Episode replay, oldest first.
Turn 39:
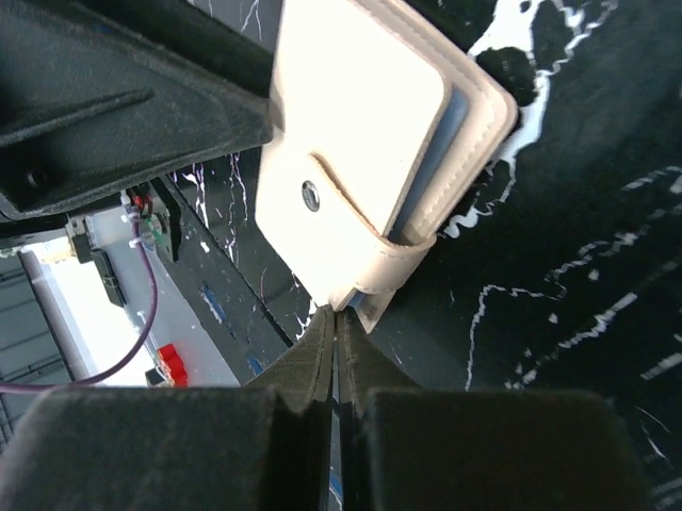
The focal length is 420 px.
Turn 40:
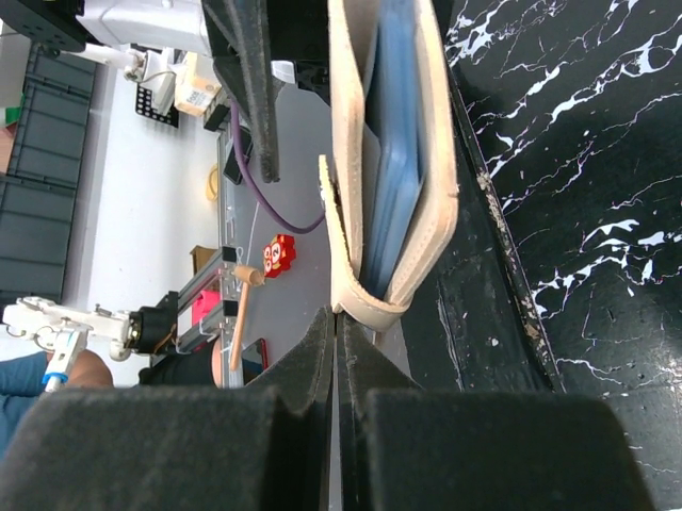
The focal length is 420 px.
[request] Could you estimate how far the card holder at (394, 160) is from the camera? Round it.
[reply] 9 centimetres
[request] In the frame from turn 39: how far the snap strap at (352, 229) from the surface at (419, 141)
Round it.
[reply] 3 centimetres
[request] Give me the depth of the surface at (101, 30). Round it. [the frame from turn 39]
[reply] 11 centimetres
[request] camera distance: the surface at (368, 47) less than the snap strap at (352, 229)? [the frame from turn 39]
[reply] yes
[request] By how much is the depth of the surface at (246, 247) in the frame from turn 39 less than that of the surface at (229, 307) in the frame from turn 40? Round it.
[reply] 51 centimetres
